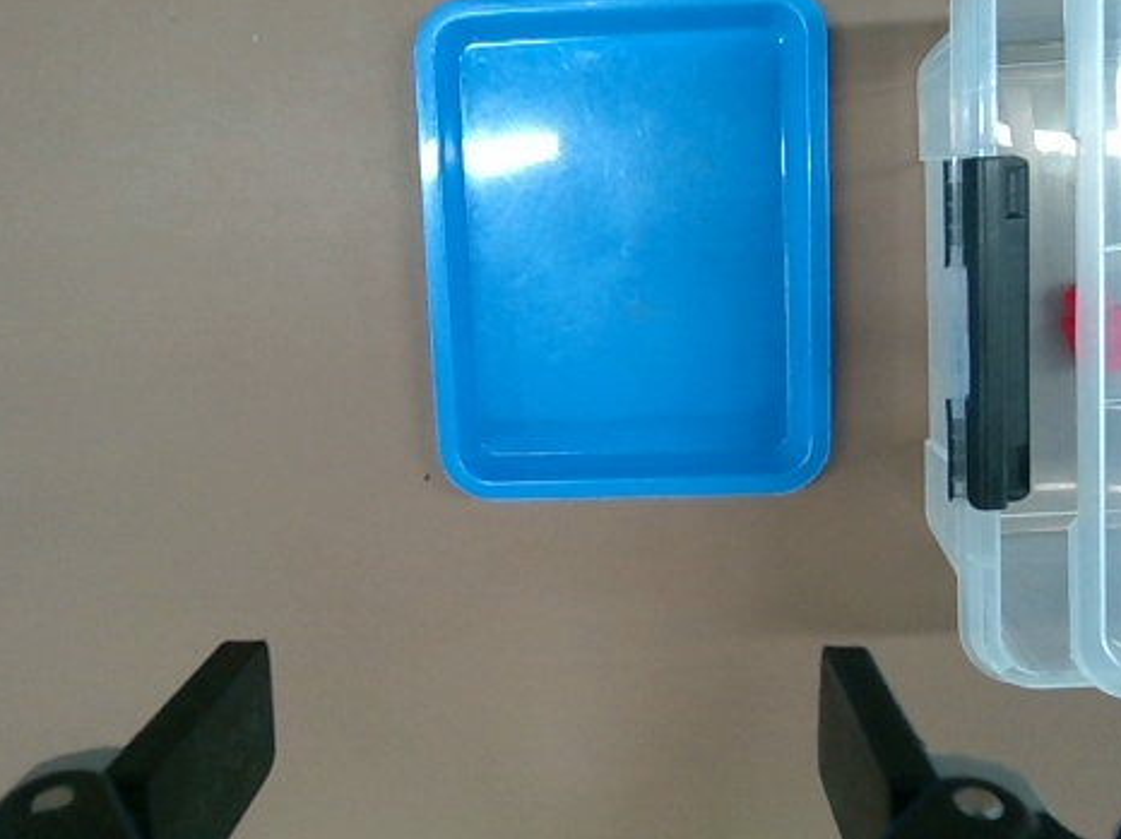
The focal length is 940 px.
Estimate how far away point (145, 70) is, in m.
0.641
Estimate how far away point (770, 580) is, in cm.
66.9
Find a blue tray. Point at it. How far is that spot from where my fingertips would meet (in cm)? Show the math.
Where the fingertips would meet: pixel (545, 701), depth ≈ 16.4 cm
Blue tray: pixel (626, 140), depth ≈ 63.1 cm
Forward = object depth - fingertip depth = 63.1 - 16.4 = 46.7 cm
Right of the fingertips ≈ 2.6 cm
Down from the fingertips ≈ -20.3 cm
Distance = sqrt(forward^2 + right^2 + down^2) = sqrt(46.7^2 + 2.6^2 + (-20.3)^2) = 51.0 cm
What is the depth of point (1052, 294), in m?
0.628
